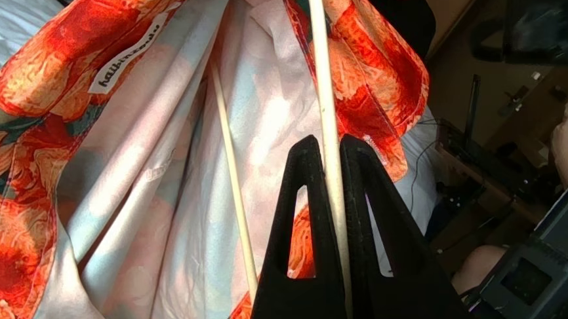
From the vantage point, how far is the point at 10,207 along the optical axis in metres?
0.195

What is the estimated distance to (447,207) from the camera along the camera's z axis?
1397 millimetres

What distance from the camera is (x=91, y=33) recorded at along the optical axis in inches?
6.17

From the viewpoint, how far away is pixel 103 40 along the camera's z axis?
0.527ft

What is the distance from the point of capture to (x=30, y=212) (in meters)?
0.201

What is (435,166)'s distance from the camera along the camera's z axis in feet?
4.795

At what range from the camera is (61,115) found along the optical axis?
0.183 m

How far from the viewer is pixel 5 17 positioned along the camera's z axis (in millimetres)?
832

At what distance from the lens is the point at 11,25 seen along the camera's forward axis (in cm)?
81.7
